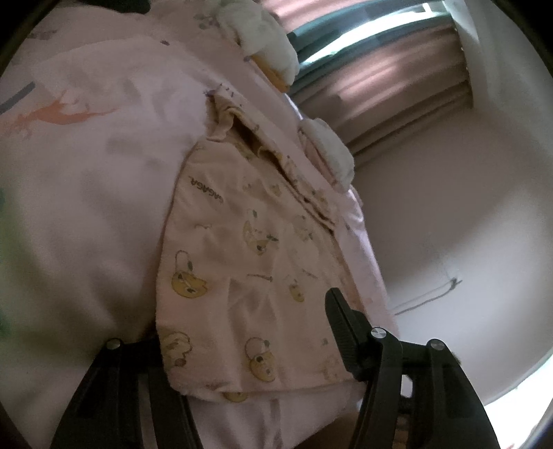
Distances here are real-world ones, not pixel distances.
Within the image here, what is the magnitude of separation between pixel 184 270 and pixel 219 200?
0.233 ft

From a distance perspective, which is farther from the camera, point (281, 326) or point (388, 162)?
point (388, 162)

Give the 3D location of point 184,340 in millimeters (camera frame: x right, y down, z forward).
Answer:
(-38, 43, 76)

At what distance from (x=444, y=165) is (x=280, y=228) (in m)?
1.682

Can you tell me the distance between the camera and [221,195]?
0.159 m

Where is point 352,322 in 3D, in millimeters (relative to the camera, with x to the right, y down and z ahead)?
(34, 37, 84)

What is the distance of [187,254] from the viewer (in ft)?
0.349

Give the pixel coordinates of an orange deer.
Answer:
(55, 114)

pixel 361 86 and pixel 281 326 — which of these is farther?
pixel 361 86

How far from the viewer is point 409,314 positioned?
1033 millimetres

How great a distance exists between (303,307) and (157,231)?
0.436ft

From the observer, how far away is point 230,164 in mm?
183

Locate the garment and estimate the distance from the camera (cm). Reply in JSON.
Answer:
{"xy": [242, 263], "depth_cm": 14.0}

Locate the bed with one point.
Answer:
[86,207]

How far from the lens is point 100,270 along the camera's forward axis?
0.219ft

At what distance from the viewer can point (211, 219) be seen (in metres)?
0.137

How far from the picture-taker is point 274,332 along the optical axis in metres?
0.127

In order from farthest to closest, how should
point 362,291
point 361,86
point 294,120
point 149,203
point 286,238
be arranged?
point 361,86 → point 294,120 → point 362,291 → point 286,238 → point 149,203

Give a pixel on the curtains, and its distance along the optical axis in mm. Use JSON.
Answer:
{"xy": [397, 79], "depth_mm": 1100}

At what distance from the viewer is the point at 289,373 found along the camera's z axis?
4.69 inches

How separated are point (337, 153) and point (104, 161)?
0.739 meters
